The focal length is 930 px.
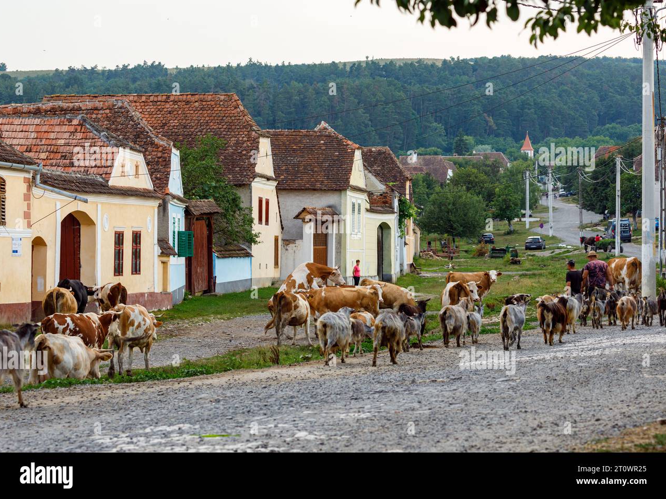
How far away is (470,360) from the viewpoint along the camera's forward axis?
56.3ft

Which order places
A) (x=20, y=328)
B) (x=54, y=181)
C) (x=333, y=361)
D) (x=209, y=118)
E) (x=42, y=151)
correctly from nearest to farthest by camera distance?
(x=20, y=328)
(x=333, y=361)
(x=54, y=181)
(x=42, y=151)
(x=209, y=118)

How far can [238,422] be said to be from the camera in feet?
35.0

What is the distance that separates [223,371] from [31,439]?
6.96 m

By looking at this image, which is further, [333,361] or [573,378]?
[333,361]

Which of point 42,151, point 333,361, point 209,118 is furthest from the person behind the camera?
point 209,118

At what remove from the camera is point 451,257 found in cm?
7393

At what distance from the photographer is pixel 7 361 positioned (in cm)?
1247

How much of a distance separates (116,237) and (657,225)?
1915 inches

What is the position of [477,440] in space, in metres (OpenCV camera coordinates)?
(1.42, 1.89, 9.16)

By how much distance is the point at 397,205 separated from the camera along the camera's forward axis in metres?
57.9

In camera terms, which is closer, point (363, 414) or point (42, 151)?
point (363, 414)

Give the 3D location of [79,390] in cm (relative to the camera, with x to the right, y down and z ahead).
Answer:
(-393, 219, 1440)

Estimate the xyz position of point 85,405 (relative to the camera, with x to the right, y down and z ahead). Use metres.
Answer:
(-3.39, 2.14, 12.77)

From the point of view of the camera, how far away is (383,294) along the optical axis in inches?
1021

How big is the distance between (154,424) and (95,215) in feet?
56.3

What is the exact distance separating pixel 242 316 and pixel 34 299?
23.0 feet

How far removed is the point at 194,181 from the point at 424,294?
11.0 m

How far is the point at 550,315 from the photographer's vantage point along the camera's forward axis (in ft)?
63.1

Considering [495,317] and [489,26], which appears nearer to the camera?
[489,26]

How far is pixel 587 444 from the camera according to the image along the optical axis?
872cm

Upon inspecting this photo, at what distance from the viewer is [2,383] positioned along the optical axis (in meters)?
12.9

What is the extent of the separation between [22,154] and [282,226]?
24.1m
